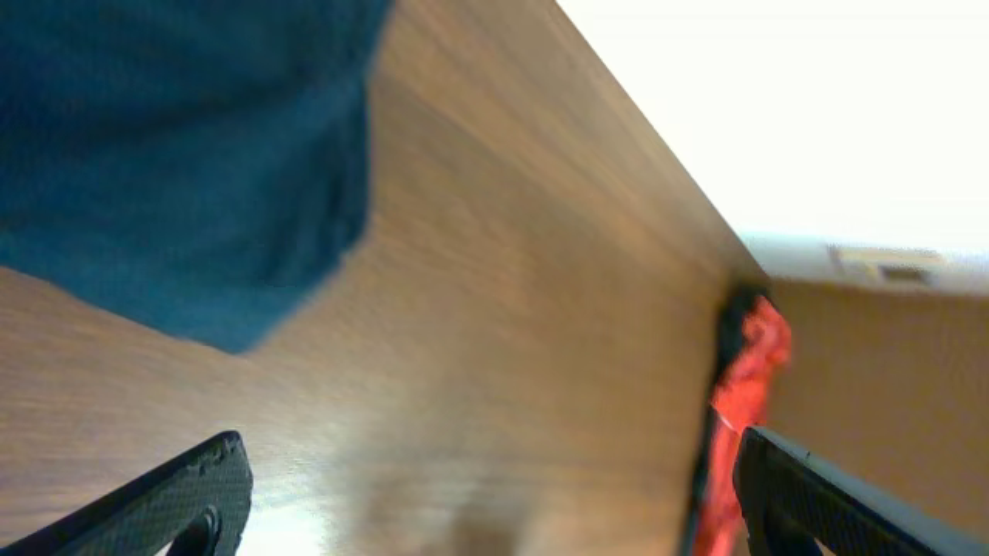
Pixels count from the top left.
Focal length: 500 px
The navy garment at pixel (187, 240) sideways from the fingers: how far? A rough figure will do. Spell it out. left by fourteen centimetres
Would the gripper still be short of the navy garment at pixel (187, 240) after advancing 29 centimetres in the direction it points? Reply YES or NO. NO
